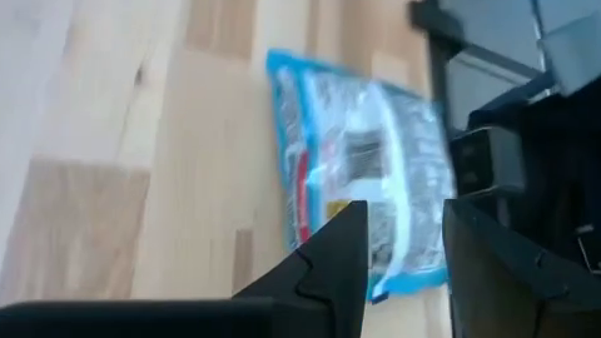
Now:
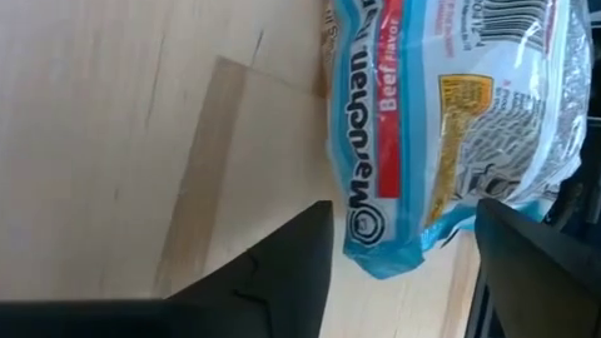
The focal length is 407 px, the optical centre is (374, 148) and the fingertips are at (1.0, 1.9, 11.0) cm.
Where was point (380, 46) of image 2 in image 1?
[298, 198]
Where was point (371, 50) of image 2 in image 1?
[294, 200]
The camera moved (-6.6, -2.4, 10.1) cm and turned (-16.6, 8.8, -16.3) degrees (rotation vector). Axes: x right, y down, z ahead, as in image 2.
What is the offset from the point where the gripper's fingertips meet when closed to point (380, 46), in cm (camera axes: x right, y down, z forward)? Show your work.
Match in image 1: (298, 198)
Lens distortion: small
Corrected for the turn = (298, 198) rotated by (16.6, -8.8, 16.3) degrees = (235, 46)
Parallax in x = 235 − 380 = -145 px
Pixels from centre = 235 − 374 = -139 px
Depth = (focal length × move right − pixels from centre × move ahead) ÷ parallax = (407 × (-6.6) − (-139) × 10.1) ÷ (-145) = (-2686.2 − (-1403.9)) ÷ (-145) = -1282.3 ÷ (-145) = 8.8 cm
Right of the camera = (x − centre x) × depth ÷ focal length = (380 − 374) × 8.8 ÷ 407 = 0.1 cm
Down from the camera = (y − centre y) × depth ÷ focal length = (46 − 148) × 8.8 ÷ 407 = -2.2 cm
From the fingertips = (right, down, depth) − fingertips = (0.1, -2.2, 8.8) − (1.0, 1.9, 11.0) = (-0.9, -4.1, -2.2) cm
Between the fingers? no
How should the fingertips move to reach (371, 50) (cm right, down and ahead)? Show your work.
Match in image 1: (294, 200)
Lens distortion: small
Corrected for the turn = (294, 200) rotated by (16.6, -8.8, 16.3) degrees = (230, 47)
Parallax in x = 230 − 371 = -141 px
Pixels from centre = 230 − 374 = -144 px
Depth = (focal length × move right − pixels from centre × move ahead) ÷ parallax = (407 × (-6.6) − (-144) × 10.1) ÷ (-141) = (-2686.2 − (-1454.4)) ÷ (-141) = -1231.8 ÷ (-141) = 8.7 cm
Right of the camera = (x − centre x) × depth ÷ focal length = (371 − 374) × 8.7 ÷ 407 = -0.1 cm
Down from the camera = (y − centre y) × depth ÷ focal length = (50 − 148) × 8.7 ÷ 407 = -2.1 cm
From the fingertips = (right, down, depth) − fingertips = (-0.1, -2.1, 8.7) − (1.0, 1.9, 11.0) = (-1.1, -4.0, -2.3) cm
Between the fingers? no
